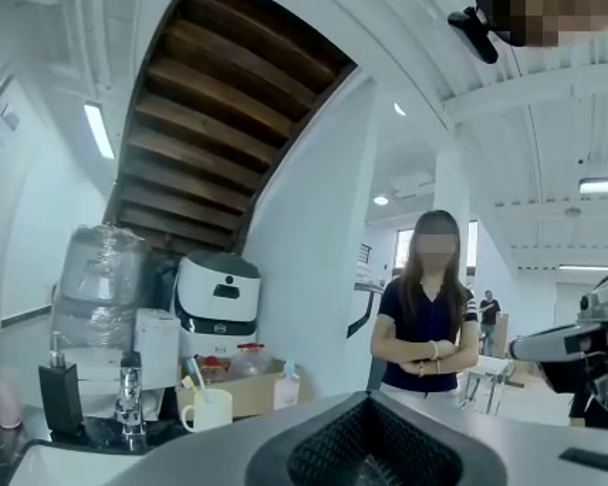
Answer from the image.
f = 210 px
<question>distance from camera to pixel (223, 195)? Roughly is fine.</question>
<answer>214 centimeters</answer>
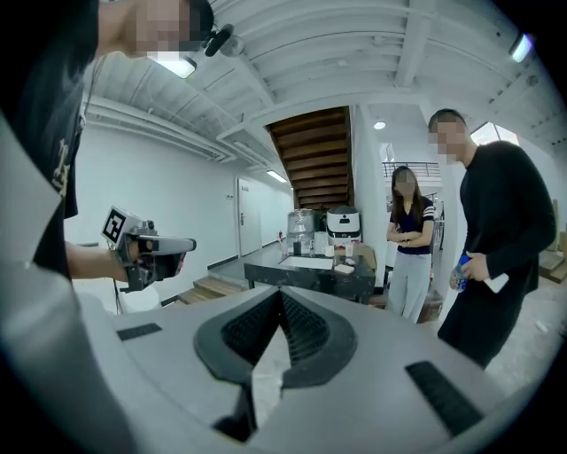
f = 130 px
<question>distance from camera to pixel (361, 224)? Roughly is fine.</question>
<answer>227 centimeters</answer>
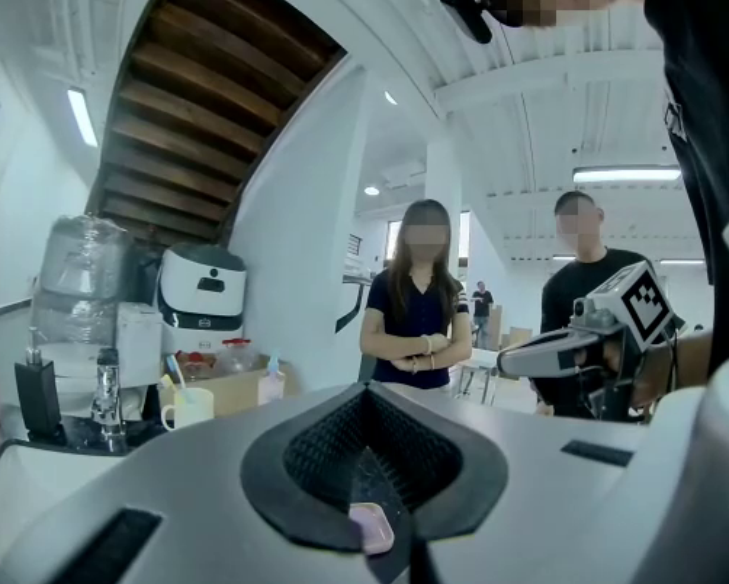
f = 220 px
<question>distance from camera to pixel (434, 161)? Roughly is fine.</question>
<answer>166 centimeters</answer>
